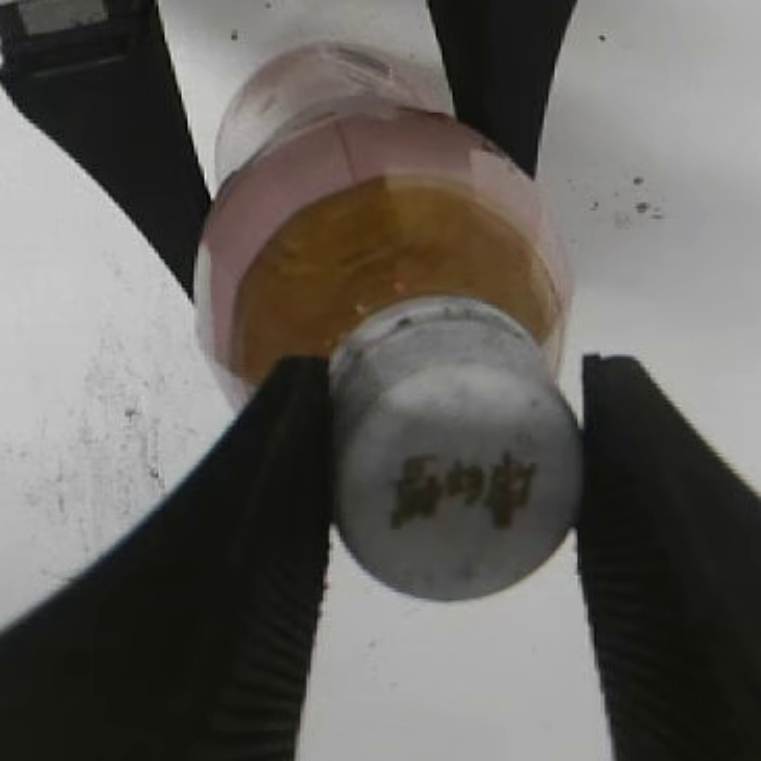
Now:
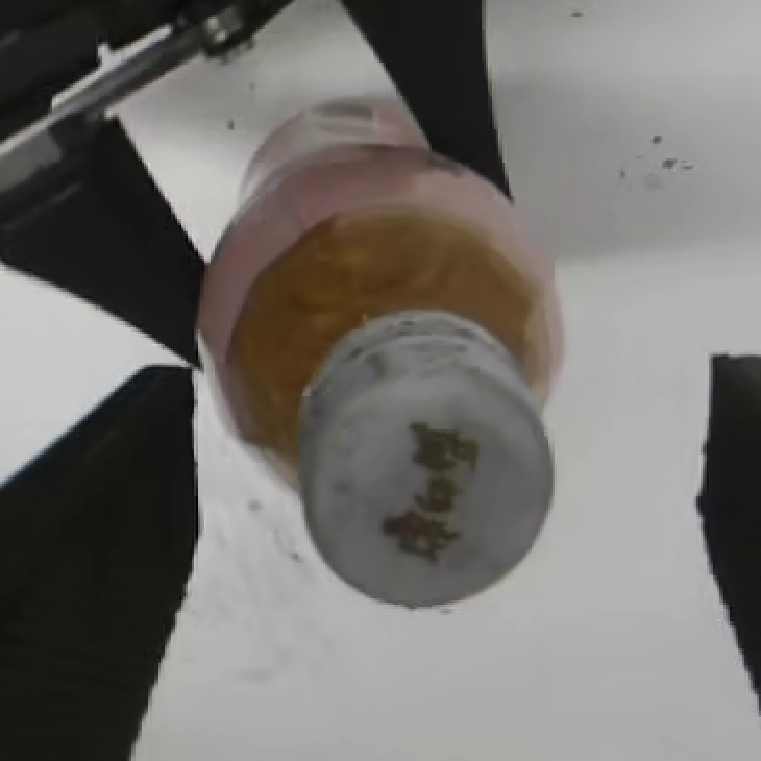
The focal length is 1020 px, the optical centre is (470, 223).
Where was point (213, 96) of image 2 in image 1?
[230, 3]
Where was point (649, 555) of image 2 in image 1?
hidden
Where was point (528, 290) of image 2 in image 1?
[556, 304]
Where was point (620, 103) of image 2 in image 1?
[616, 135]
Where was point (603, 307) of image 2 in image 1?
hidden
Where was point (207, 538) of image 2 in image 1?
[73, 429]
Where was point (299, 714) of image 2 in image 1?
hidden
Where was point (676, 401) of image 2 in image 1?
hidden
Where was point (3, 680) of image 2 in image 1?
on the gripper
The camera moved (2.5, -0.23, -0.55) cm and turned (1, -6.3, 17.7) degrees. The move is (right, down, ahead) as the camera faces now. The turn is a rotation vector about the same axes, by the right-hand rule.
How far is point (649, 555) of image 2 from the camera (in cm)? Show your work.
Same point in image 1: hidden, so can't triangulate
Estimated depth ~ 37.1 cm
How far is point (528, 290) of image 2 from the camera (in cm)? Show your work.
Same point in image 1: (556, 304)
Lens distortion: small
With the camera's turn undone = (556, 304) rotated by (-1, 6.3, -17.7) degrees = (693, 275)
Parallax in x = 693 - 528 = 165 px
Pixels from centre = 693 - 470 = 223 px
Depth = (focal length * move right - pixels from centre * move ahead) / parallax = (1020 * 2.5 - 223 * (-0.55)) / 165 = (2550 - (-122.65)) / 165 = 2672.65 / 165 = 16.2 cm
